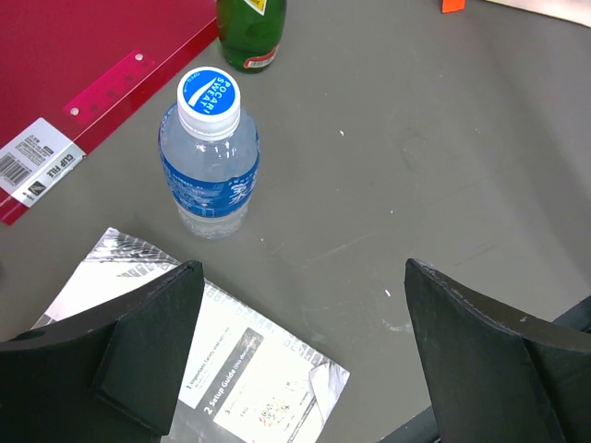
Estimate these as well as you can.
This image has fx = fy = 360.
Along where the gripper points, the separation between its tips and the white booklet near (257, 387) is 0.012 m.
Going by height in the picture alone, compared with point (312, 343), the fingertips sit higher.
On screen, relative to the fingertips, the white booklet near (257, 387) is lower.
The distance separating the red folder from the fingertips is 0.356 m.
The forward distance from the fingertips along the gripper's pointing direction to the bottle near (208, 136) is 0.067 m.
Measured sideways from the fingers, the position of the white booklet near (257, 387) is 0.039 m left.
